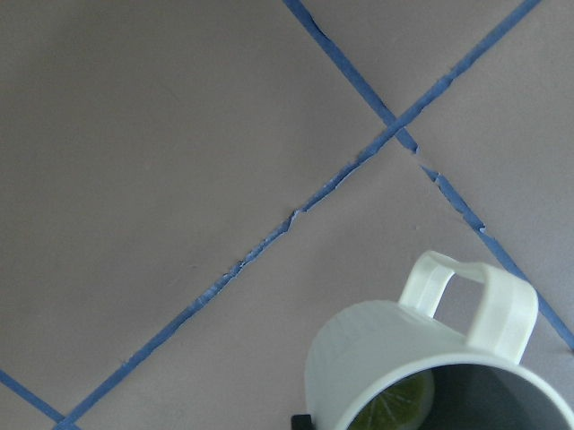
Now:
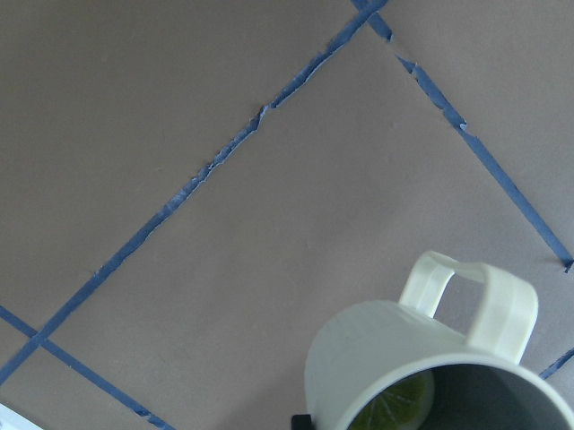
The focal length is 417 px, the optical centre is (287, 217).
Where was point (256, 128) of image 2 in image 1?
[287, 230]
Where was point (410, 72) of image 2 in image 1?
[433, 180]
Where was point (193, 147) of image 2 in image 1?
[226, 246]
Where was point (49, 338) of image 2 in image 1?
[76, 423]
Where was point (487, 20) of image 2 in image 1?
[506, 134]
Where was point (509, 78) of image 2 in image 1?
[526, 186]
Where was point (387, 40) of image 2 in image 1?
[413, 152]
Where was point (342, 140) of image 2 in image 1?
[367, 240]
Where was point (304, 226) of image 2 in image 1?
[329, 319]
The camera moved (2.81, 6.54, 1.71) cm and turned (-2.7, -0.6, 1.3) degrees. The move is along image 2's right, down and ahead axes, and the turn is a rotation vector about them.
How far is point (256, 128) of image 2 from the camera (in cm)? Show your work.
In image 1: (287, 230)
Lens distortion: small
Without the rotation = (287, 230) rotated by (2.7, 0.6, -1.3) degrees = (291, 210)
Parallax in y = 210 − 128 = 82 px
Pixels from centre = 210 − 217 = -7 px
Depth = (focal length × move down − pixels from centre × move ahead) / parallax = (417 × 6.54 − (-7) × 1.71) / 82 = (2727.18 − (-11.97)) / 82 = 2739.15 / 82 = 33.4 cm
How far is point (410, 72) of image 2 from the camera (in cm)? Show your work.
In image 1: (433, 180)
Lens distortion: small
Without the rotation = (433, 180) rotated by (2.7, 0.6, -1.3) degrees = (438, 157)
Parallax in y = 157 − 72 = 85 px
Pixels from centre = 157 − 217 = -60 px
Depth = (focal length × move down − pixels from centre × move ahead) / parallax = (417 × 6.54 − (-60) × 1.71) / 85 = (2727.18 − (-102.6)) / 85 = 2829.78 / 85 = 33.3 cm
